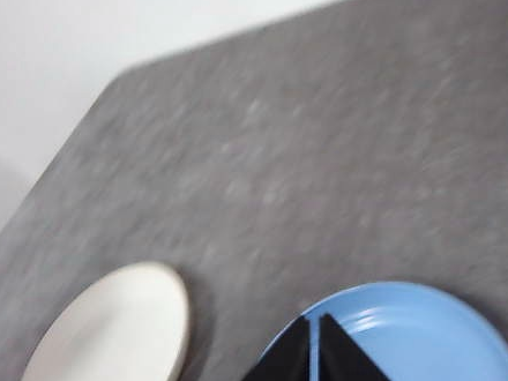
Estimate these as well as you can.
Q1. What translation, sideways and vertical only, points the jaws at the white plate at (101, 373)? In mm, please. Roughly is fine.
A1. 201 millimetres to the left / 257 millimetres down

Q2. What is the Euclidean distance from the gripper fingertips to the blue plate at (421, 335)? In mm, please. Roughly is fine.
A2. 254 millimetres

Q3. Would moving the gripper 500 millimetres in its pointing direction leave it still before the white plate at (101, 373)? Yes or no?
A3. No

